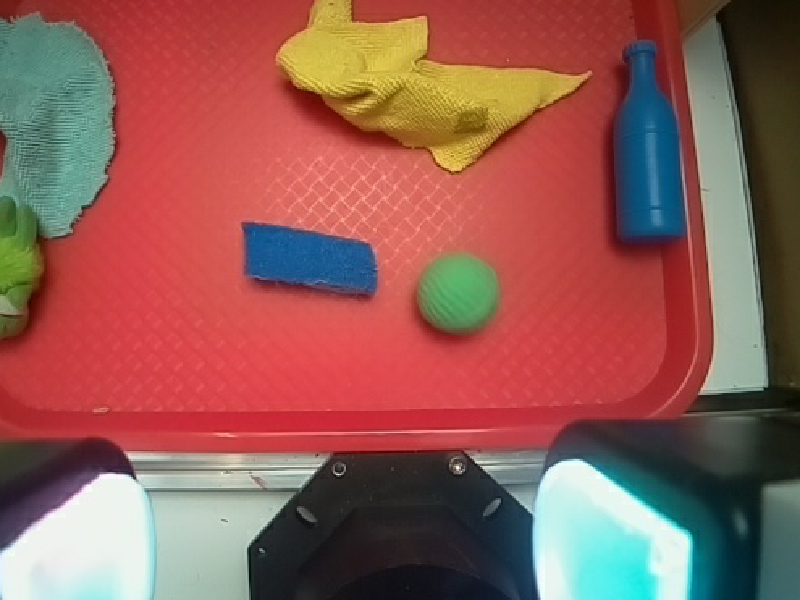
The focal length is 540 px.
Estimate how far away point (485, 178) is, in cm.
29.8
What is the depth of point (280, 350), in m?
0.291
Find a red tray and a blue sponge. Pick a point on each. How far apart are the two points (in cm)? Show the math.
Red tray: pixel (159, 353), depth: about 29.3 cm
Blue sponge: pixel (306, 256), depth: about 28.3 cm
Gap across the image: about 9.7 cm
Depth gap = 29.3 - 28.3 = 1.0 cm
Distance = sqrt(gap across the image^2 + depth gap^2) = sqrt(9.7^2 + 1.0^2) = 9.8 cm
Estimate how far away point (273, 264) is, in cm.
28.2
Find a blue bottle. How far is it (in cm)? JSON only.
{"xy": [650, 167], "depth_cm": 27.1}
